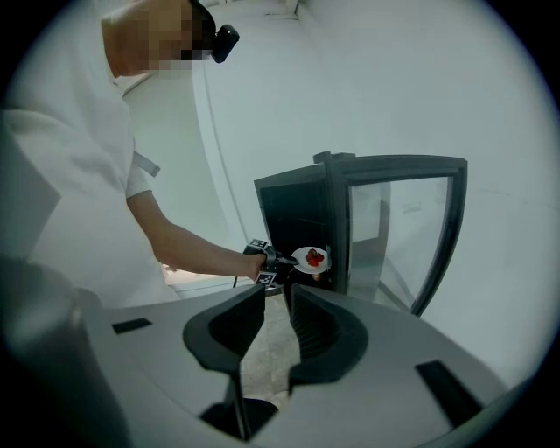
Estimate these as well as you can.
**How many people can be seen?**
There is one person in view.

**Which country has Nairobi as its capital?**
Kenya

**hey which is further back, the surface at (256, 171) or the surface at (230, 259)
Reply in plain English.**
When the surface at (256, 171) and the surface at (230, 259) are compared by camera distance, the farther is the surface at (256, 171).

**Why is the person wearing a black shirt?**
The person's shirt is actually white, not black.

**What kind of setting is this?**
Indoors, in a white-walled room

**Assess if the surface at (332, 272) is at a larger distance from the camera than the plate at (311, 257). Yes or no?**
No

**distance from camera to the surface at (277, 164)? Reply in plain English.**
Seen from the camera, the surface at (277, 164) lies at a depth of 0.883 m.

